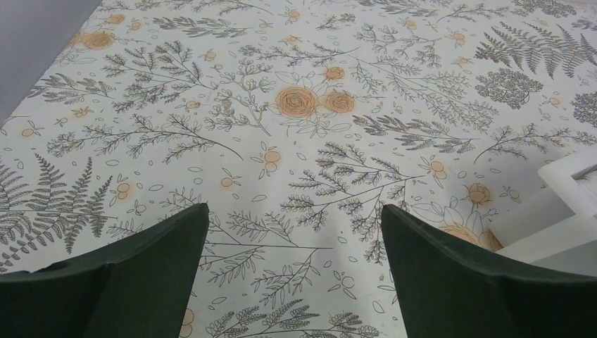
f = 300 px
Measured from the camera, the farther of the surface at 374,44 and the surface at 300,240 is the surface at 374,44.
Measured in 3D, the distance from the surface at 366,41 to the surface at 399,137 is 13 cm.
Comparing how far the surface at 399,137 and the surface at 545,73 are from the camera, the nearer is the surface at 399,137.
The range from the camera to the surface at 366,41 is 33 cm.
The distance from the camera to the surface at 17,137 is 25 cm.
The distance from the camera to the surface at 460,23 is 36 cm.
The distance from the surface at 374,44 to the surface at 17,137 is 35 cm.
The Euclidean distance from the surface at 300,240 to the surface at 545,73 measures 33 cm.
